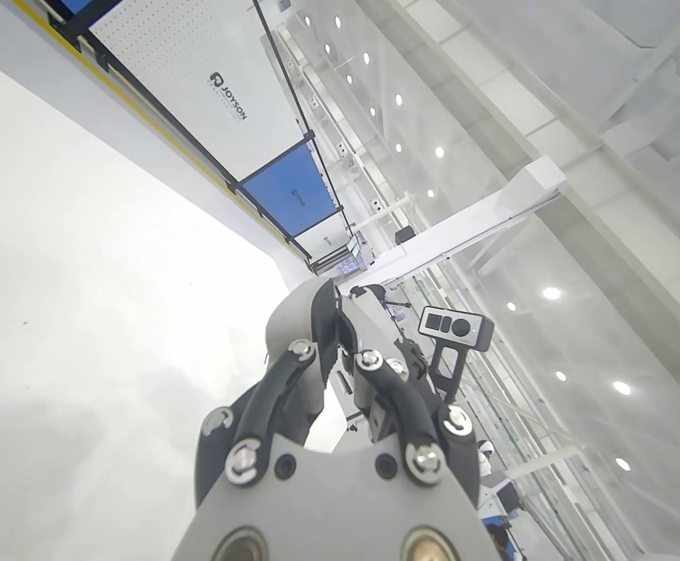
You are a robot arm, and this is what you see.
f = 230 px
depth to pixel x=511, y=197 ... 2.688 meters
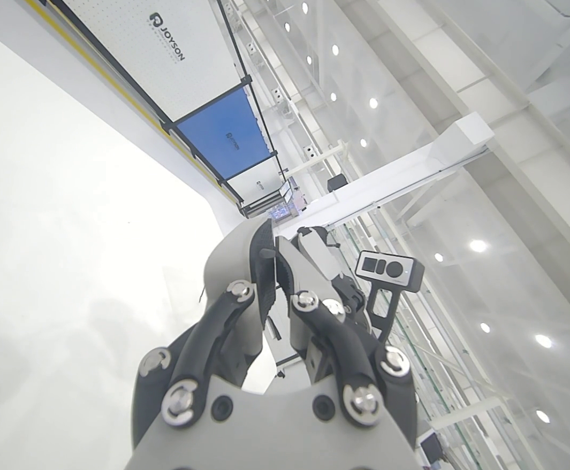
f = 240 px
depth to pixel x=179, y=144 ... 1.938 meters
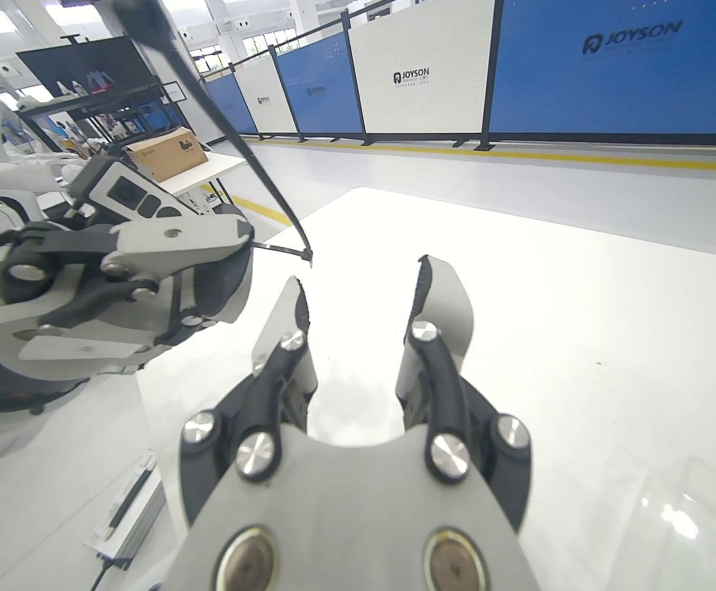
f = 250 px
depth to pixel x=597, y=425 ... 0.213 meters
